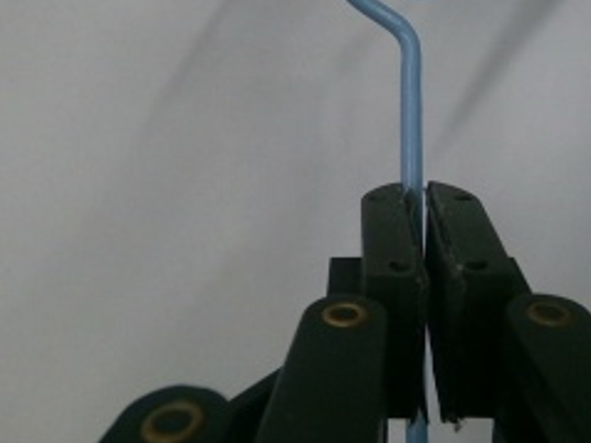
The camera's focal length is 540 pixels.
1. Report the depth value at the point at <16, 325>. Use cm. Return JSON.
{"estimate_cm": 17.5}
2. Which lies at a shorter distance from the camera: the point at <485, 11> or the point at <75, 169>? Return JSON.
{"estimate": "point at <485, 11>"}
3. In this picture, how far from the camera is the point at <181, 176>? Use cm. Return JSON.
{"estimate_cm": 17.0}
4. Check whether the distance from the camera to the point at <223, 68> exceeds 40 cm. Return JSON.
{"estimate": false}
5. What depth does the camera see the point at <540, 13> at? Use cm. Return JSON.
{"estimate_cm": 14.9}
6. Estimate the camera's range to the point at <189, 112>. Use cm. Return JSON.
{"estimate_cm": 17.4}
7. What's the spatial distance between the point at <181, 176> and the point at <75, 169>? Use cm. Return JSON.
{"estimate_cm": 3.7}
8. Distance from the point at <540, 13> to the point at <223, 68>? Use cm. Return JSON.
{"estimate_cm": 9.9}
